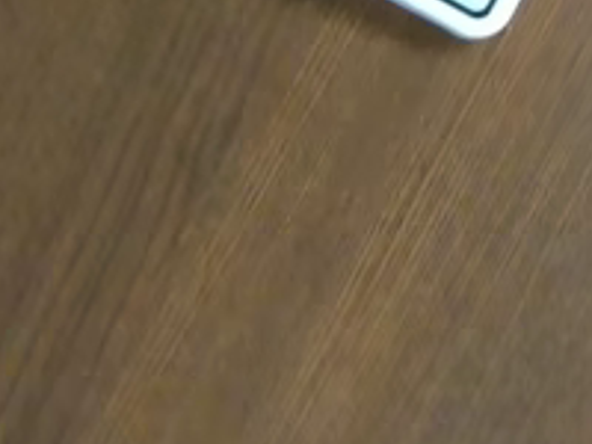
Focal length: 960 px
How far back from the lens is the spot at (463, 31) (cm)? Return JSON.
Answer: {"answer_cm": 29.6}
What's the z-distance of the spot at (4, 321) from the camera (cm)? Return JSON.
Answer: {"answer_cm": 33.1}
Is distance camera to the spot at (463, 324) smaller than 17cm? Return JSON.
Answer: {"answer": false}
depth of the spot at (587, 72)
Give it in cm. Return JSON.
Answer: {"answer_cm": 30.6}
